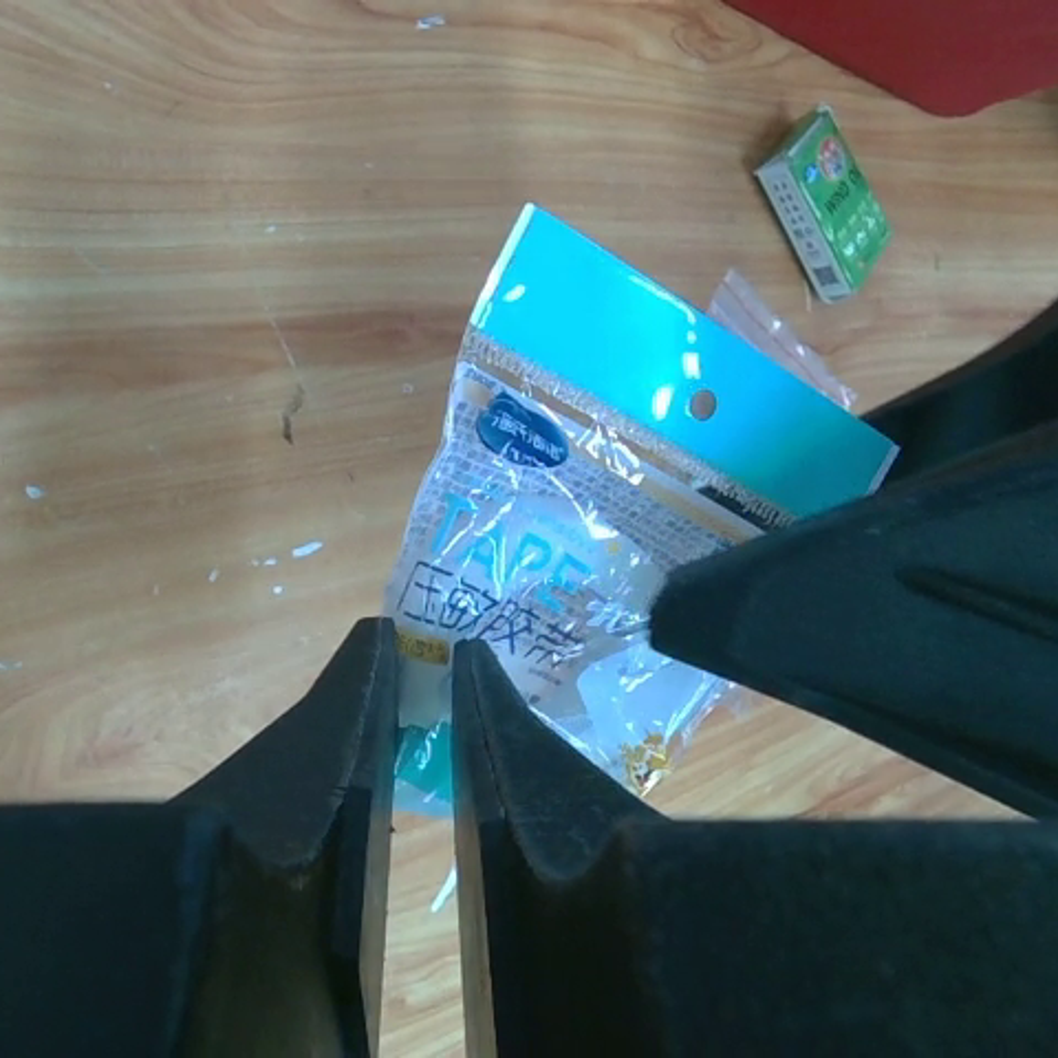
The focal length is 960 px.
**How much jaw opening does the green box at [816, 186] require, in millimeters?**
Probably around 35 mm.

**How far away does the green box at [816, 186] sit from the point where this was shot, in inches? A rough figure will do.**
It's 13 in away.

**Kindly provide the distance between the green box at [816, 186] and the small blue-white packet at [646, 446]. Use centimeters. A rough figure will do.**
roughly 24 cm

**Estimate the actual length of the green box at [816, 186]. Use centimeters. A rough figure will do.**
I'd say 6 cm.

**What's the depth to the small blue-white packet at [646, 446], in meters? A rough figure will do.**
Close to 0.15 m.

